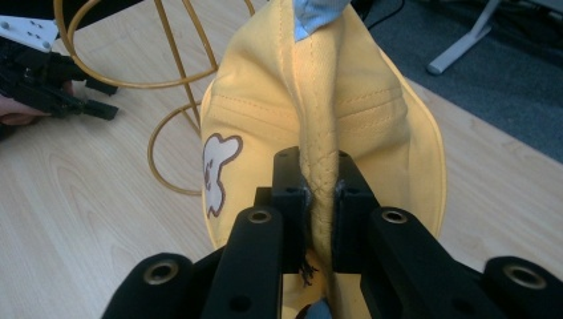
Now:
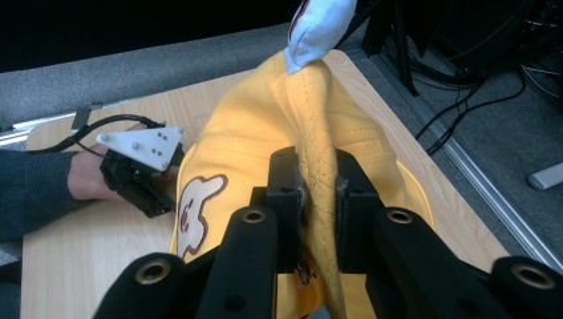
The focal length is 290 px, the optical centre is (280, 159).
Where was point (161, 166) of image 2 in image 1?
[42, 46]
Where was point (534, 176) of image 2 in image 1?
[431, 64]
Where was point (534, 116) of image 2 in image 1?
[418, 21]
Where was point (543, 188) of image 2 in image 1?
[440, 72]
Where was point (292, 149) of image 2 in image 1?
moved
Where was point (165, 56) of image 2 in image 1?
hidden
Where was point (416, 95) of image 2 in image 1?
hidden
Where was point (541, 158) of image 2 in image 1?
[432, 51]
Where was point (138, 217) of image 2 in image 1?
[55, 137]
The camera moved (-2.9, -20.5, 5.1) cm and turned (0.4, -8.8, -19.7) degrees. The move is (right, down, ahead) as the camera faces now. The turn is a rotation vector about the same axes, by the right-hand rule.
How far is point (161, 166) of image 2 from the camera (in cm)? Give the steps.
Match in image 1: (42, 46)
Lens distortion: small
With the camera's turn undone = (42, 46) rotated by (-0.4, 8.8, 19.7) degrees = (153, -1)
Shift in y = -1 - 166 = -167 px
Pixels from centre = -1 - 159 = -160 px
Depth = (focal length · move down - pixels from centre · move ahead) / shift = (290 · (-20.5) - (-160) · 5.1) / (-167) = (-5945 - (-816)) / (-167) = -5129 / (-167) = 30.7 cm
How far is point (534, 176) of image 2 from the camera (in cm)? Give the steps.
Match in image 1: (431, 64)
Lens distortion: small
With the camera's turn undone = (431, 64) rotated by (-0.4, 8.8, 19.7) degrees = (519, 127)
Shift in y = 127 - 176 = -49 px
Pixels from centre = 127 - 159 = -32 px
Depth = (focal length · move down - pixels from centre · move ahead) / shift = (290 · (-20.5) - (-32) · 5.1) / (-49) = (-5945 - (-163.2)) / (-49) = -5781.8 / (-49) = 118.0 cm
